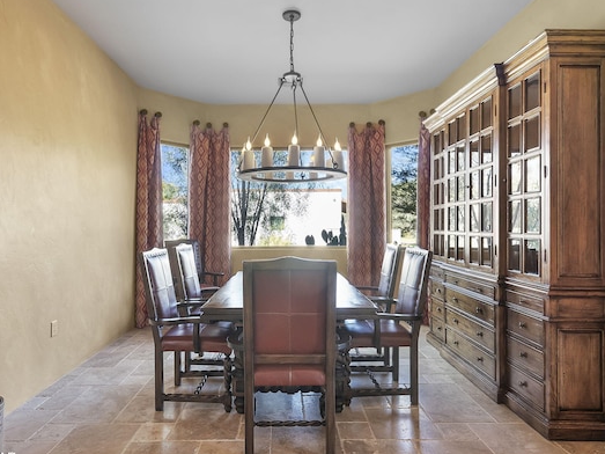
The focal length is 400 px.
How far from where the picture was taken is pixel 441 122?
386cm

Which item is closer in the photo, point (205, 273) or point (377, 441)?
point (377, 441)

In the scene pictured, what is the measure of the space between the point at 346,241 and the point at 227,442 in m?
3.51

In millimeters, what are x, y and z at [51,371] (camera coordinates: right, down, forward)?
(-1902, 1090, 2952)

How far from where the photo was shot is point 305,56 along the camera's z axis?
13.2ft

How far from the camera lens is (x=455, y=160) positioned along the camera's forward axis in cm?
358

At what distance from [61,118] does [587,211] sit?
3667mm

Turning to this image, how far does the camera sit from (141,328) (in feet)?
15.3

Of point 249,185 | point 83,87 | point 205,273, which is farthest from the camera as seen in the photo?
point 249,185

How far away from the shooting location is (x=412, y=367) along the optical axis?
2708 millimetres

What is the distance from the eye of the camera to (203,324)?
289cm

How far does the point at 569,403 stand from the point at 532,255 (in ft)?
2.79

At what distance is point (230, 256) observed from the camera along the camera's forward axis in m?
5.27

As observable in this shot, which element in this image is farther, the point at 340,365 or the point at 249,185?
the point at 249,185

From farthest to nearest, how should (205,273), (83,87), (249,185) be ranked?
(249,185)
(205,273)
(83,87)

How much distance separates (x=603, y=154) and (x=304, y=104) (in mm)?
3684

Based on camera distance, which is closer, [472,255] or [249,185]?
[472,255]

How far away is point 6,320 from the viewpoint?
2.44 meters

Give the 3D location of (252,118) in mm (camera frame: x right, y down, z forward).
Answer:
(-672, -1448, 5395)

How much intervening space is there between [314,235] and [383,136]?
1.59 metres

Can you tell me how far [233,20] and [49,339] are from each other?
9.44 ft

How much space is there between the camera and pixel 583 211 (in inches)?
93.1

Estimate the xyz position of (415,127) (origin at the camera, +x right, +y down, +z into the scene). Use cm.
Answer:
(142, -125, 517)
